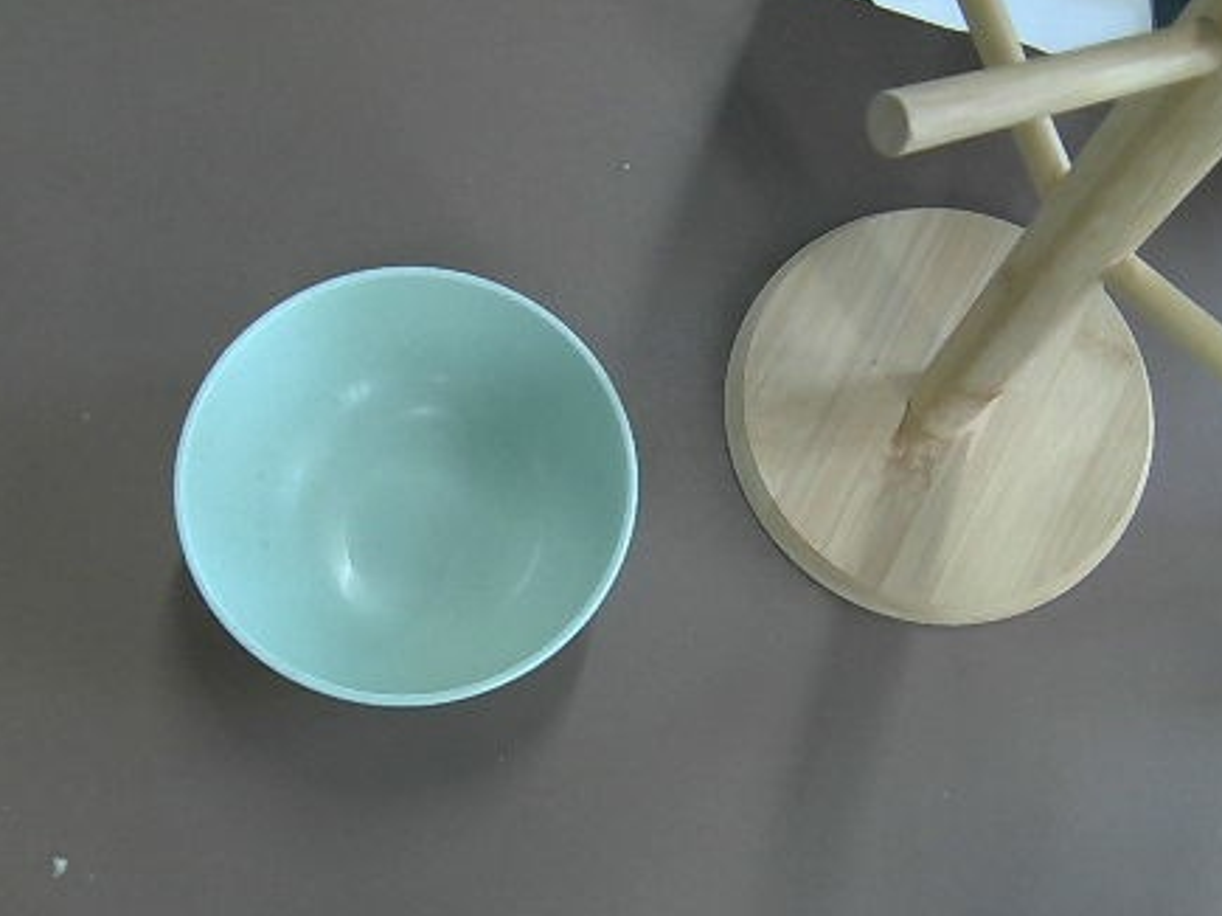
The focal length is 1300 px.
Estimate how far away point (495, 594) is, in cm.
42.0
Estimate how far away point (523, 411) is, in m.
0.415
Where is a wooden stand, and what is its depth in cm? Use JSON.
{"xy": [936, 377], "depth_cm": 41.2}
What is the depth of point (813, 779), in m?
0.430
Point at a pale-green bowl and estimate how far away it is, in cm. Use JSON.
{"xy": [411, 470], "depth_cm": 42.7}
